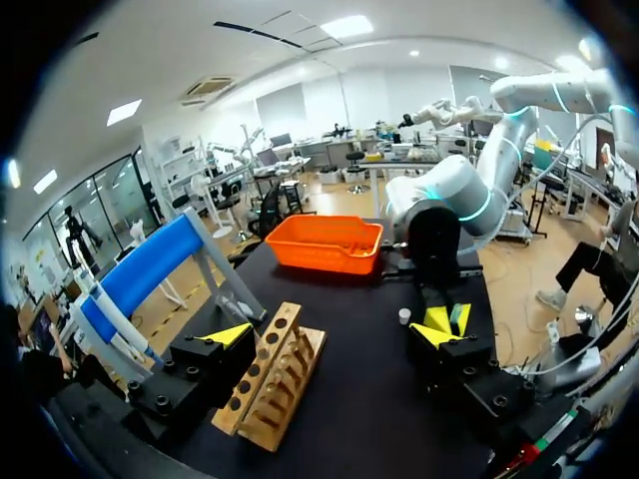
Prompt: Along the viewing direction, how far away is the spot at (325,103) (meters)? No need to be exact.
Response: Depth: 4.31 meters.

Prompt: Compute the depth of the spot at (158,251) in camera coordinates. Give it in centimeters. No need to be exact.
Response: Around 26 centimeters.

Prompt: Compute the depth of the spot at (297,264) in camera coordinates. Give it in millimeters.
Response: 572 millimeters from the camera.

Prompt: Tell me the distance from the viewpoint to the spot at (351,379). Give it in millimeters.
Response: I'd estimate 297 millimeters.

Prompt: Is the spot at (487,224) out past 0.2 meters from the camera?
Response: yes

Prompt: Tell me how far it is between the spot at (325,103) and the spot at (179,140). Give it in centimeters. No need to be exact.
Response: About 353 centimeters.

